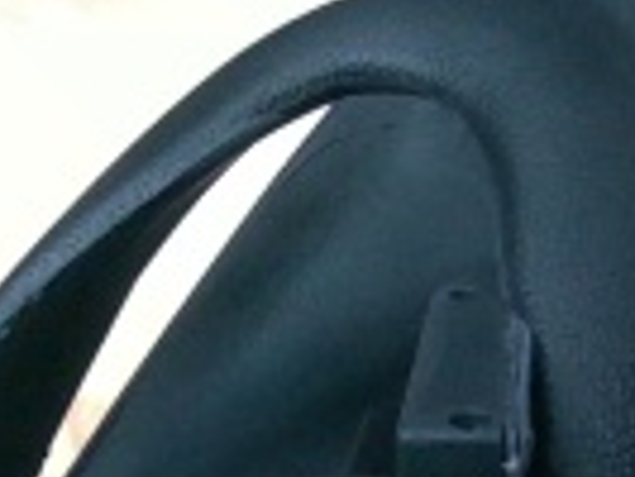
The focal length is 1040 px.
Estimate how far from the lens pixel (x=451, y=369) is. Use centimetres. Roughly is fine. Tell me briefly. The depth is 8 cm.
Camera-to-pixel (x=112, y=78) range (centimetres)? Roughly is fine. Tell me briefly. The camera is 24 cm from pixel (x=112, y=78).
So how far away from us is pixel (x=556, y=116) in this picture (centimetres)? Roughly is fine. Tell me briefly. Looks like 11 cm.
Can you tell me which is farther away, pixel (x=26, y=73) or pixel (x=207, y=298)? Tell me briefly. It's pixel (x=26, y=73).
Do you think pixel (x=560, y=465) or pixel (x=274, y=465) is closer to the camera? Tell me briefly. Pixel (x=560, y=465).
How much distance lies between pixel (x=560, y=465) and pixel (x=556, y=116), point to point (centimetres)? Roughly is fine. Tell me briefly. It comes to 4 cm.
I'd like to know the distance between pixel (x=451, y=369) and pixel (x=274, y=465). Use centimetres. Roughly is fine. Tell me briefly. They're about 7 cm apart.
What's the as-the-crow-flies distance from pixel (x=207, y=298) to pixel (x=26, y=73) (centimetres)? Roughly is fine. Tell me briefly. It comes to 9 cm.
